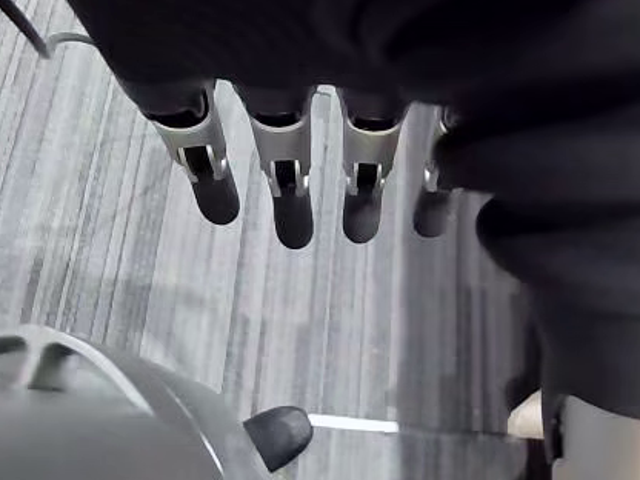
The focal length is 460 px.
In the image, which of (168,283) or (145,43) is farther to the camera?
(168,283)

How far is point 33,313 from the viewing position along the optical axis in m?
0.564

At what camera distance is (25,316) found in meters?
0.562

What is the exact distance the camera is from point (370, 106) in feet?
0.432

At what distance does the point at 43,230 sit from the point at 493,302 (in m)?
0.572

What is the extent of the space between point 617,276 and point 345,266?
0.572 m

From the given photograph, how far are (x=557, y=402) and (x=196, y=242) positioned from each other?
0.568 m

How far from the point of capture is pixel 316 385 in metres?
0.567

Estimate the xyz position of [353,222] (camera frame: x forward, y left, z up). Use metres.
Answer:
(0.185, -0.013, 0.007)

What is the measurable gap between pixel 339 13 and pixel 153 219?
1.936 ft

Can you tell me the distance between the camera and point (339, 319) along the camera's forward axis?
1.977 feet

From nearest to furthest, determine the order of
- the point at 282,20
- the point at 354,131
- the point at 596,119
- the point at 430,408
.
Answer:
the point at 596,119
the point at 282,20
the point at 354,131
the point at 430,408

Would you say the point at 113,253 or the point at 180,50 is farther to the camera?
the point at 113,253

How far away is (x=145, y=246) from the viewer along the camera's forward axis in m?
0.606

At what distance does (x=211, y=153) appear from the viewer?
5.96 inches

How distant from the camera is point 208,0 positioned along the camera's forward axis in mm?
75

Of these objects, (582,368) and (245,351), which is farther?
(245,351)

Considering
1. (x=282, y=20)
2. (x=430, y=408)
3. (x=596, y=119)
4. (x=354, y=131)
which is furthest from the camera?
(x=430, y=408)

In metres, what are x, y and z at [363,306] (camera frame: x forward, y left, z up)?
(0.613, -0.058, -0.089)

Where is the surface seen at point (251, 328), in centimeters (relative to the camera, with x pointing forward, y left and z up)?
(58.5, 8.3, -11.0)

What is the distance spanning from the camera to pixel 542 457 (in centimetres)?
56.2

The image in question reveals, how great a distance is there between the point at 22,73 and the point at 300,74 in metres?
0.707

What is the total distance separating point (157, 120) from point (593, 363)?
12.0 cm
